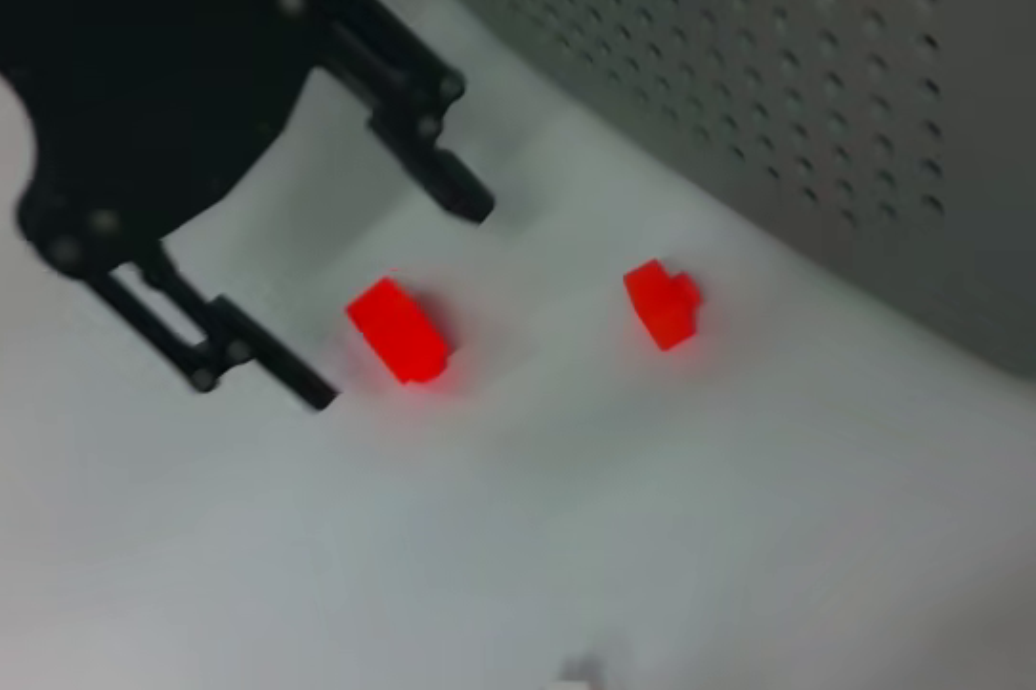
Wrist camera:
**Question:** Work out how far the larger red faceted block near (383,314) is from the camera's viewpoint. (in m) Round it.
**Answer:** 0.31 meters

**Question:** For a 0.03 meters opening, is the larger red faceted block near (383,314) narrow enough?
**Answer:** Yes

